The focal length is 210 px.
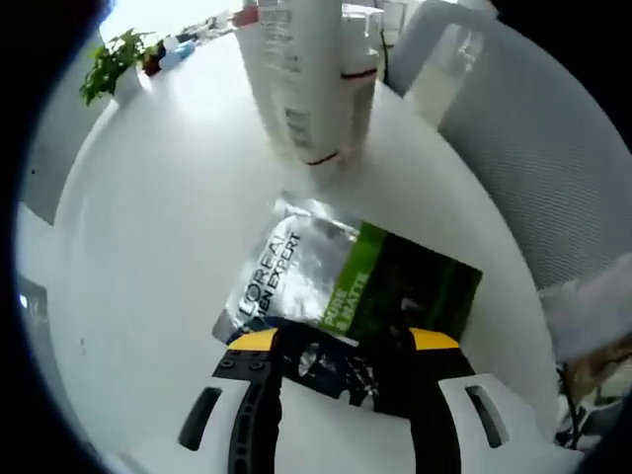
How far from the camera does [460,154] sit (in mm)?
171

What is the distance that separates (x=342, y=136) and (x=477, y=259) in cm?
13.3

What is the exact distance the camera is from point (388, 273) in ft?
0.413

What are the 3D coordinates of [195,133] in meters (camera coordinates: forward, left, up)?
(0.186, 0.171, 0.134)

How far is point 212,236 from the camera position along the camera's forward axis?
14.4 cm

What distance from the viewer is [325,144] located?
0.111 m

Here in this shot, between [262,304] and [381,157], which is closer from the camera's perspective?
[262,304]

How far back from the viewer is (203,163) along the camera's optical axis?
16.9cm

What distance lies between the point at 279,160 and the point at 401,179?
0.103 meters

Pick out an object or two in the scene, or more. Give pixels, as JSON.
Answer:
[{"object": "white table", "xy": [149, 247]}]

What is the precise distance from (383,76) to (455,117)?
115 mm

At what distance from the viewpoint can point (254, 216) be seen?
0.149 metres

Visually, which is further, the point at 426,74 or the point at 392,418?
the point at 426,74

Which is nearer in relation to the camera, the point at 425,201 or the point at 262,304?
the point at 262,304

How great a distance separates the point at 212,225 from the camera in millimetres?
147

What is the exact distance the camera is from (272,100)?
9.5 cm

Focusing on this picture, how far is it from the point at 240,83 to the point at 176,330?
324mm

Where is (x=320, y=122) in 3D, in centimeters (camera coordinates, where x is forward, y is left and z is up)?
(9.3, 0.8, 6.1)
